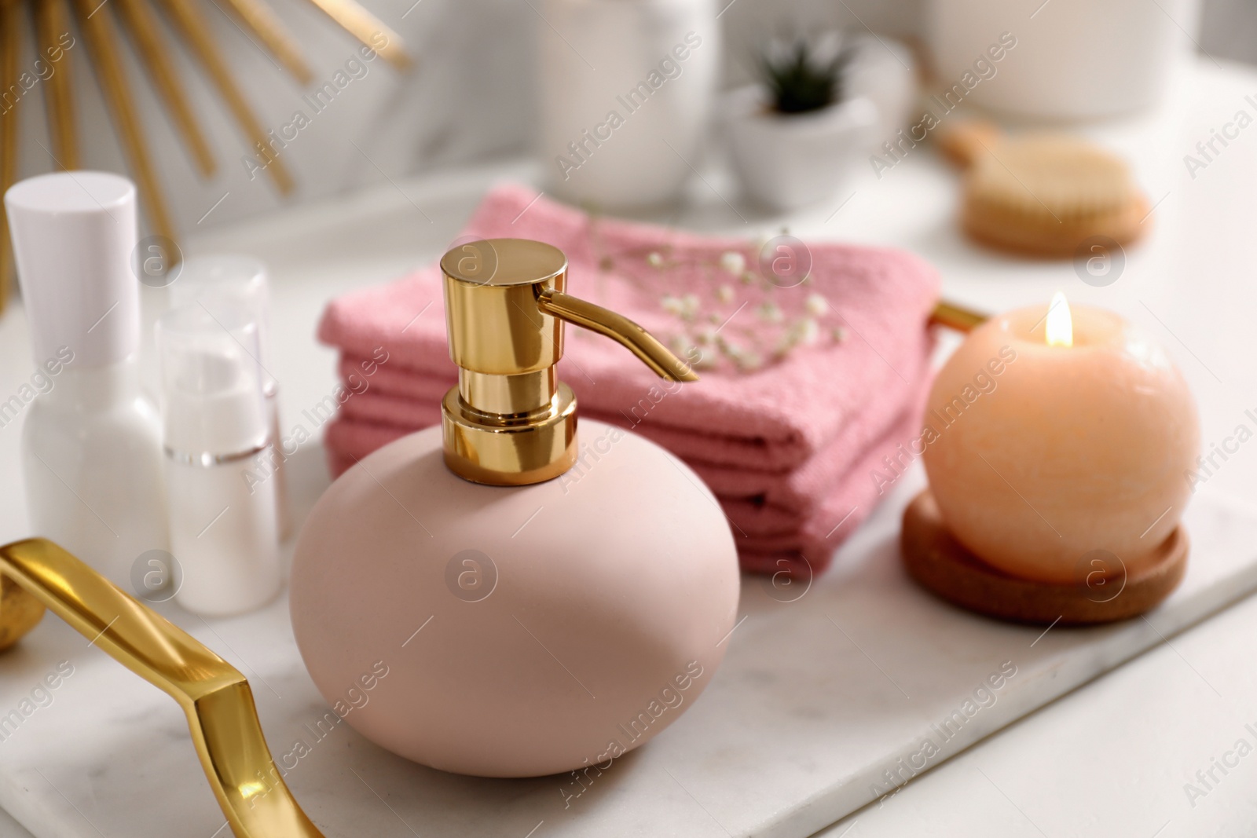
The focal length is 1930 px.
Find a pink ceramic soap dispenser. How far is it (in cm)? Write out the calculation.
Position in the image: (514, 552)
Opposite edges: (496, 774), (544, 247)
Size in the image = sqrt((544 - 496)**2 + (774 - 247)**2) = 529 px
True size ~ 13.3 cm
Distance = focal length * true size / size in the image = 1930 * 13.3 / 529 = 48.5 cm
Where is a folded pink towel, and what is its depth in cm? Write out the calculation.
Position in the image: (747, 387)
Opposite edges: (324, 312), (923, 397)
Size in the image = sqrt((923 - 324)**2 + (397 - 312)**2) = 605 px
True size ~ 19.4 cm
Distance = focal length * true size / size in the image = 1930 * 19.4 / 605 = 61.9 cm
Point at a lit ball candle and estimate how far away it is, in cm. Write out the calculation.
Position in the image: (1059, 442)
Opposite edges: (955, 352), (1167, 536)
Size in the image = sqrt((1167 - 955)**2 + (536 - 352)**2) = 281 px
True size ~ 7.9 cm
Distance = focal length * true size / size in the image = 1930 * 7.9 / 281 = 54.3 cm
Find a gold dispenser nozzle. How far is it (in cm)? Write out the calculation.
Position in the image: (519, 360)
Opposite edges: (514, 485), (525, 239)
Size in the image = sqrt((525 - 514)**2 + (485 - 239)**2) = 246 px
True size ~ 6.2 cm
Distance = focal length * true size / size in the image = 1930 * 6.2 / 246 = 48.6 cm
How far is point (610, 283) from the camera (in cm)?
67.8
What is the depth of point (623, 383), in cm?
59.0
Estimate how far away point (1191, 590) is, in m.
0.577
